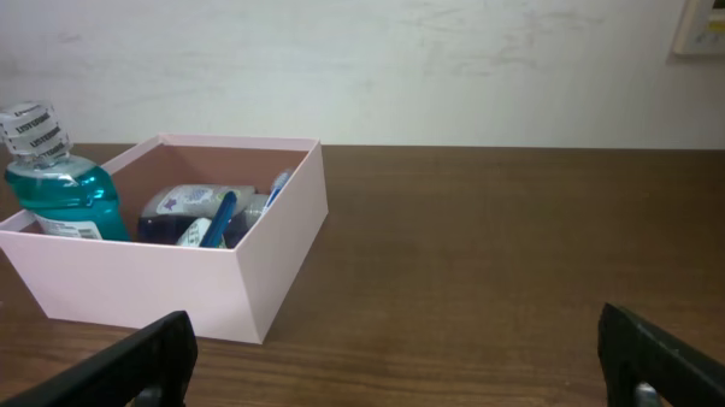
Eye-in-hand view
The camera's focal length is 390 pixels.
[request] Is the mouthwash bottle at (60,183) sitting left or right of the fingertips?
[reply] Left, I think.
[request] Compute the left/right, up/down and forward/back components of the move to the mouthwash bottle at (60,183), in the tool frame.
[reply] The gripper should go 8.6 inches to the left, 1.3 inches down and 6.5 inches forward.
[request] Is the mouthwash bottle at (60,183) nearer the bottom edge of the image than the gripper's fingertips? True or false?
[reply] False.
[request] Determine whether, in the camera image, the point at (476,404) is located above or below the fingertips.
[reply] In the camera image, the point at (476,404) is below the fingertips.
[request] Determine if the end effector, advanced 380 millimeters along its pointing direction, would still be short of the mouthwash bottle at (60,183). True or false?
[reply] False
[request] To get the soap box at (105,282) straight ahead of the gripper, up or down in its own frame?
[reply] To aim directly at the soap box at (105,282), the end effector must shift, in its own frame, down.
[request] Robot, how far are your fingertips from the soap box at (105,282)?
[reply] 11.0 inches, roughly.
